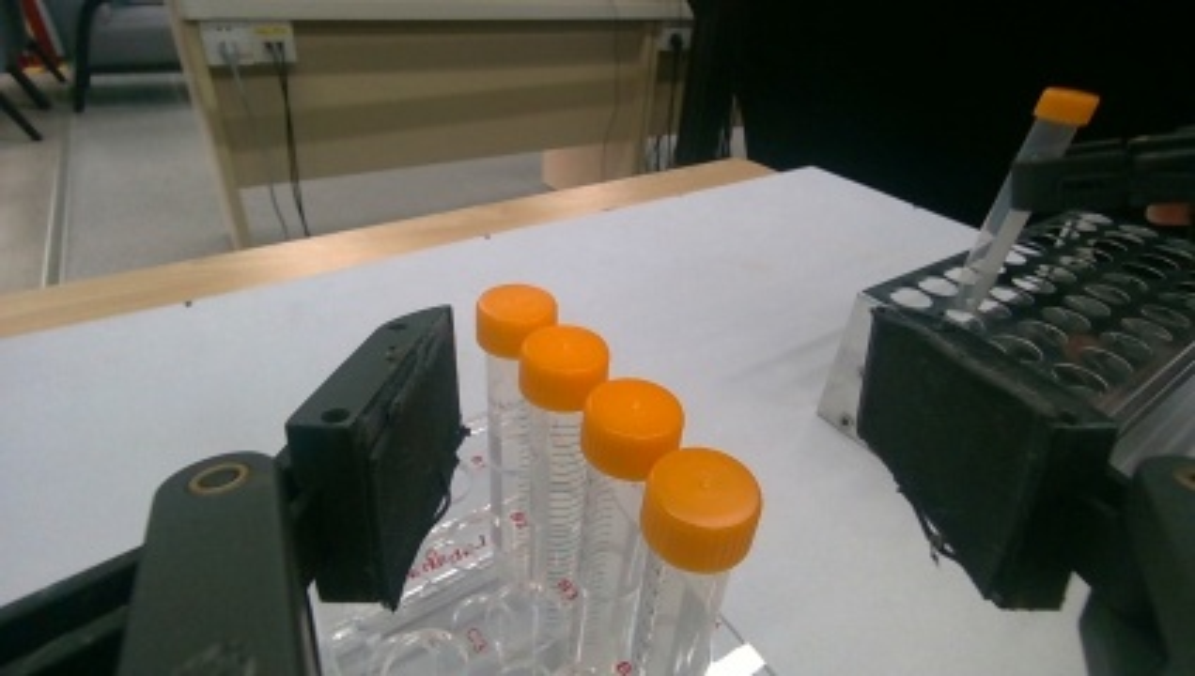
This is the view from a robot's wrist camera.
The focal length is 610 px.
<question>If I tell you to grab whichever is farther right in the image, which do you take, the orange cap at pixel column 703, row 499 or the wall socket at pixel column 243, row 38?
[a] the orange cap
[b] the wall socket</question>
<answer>a</answer>
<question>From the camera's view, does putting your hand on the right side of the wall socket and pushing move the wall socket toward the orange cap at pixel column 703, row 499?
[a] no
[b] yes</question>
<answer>a</answer>
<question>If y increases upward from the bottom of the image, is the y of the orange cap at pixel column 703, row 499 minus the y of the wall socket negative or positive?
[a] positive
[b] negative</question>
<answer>b</answer>
